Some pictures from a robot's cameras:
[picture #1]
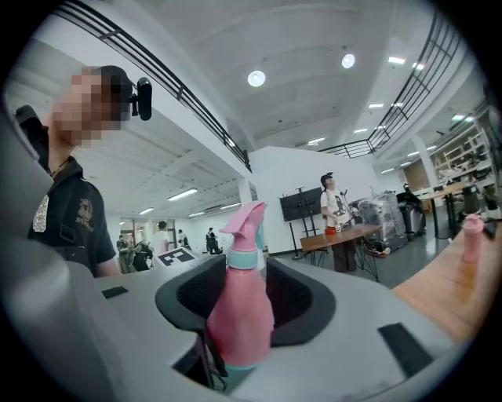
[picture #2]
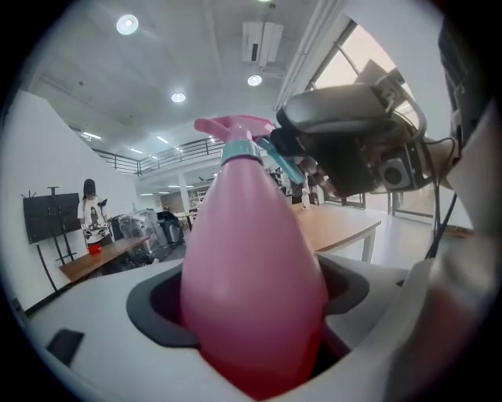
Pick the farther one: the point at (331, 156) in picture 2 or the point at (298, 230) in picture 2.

The point at (331, 156) in picture 2

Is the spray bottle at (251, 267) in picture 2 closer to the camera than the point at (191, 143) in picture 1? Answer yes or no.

Yes

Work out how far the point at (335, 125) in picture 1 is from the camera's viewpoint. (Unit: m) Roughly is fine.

4.5 meters

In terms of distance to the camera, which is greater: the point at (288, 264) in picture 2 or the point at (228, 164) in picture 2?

The point at (228, 164) in picture 2

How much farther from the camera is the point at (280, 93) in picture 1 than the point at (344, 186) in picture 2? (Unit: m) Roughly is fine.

3.2 meters

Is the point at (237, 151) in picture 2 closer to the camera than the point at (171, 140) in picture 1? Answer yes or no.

Yes

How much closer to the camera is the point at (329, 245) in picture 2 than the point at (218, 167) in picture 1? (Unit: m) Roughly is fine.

1.7 meters

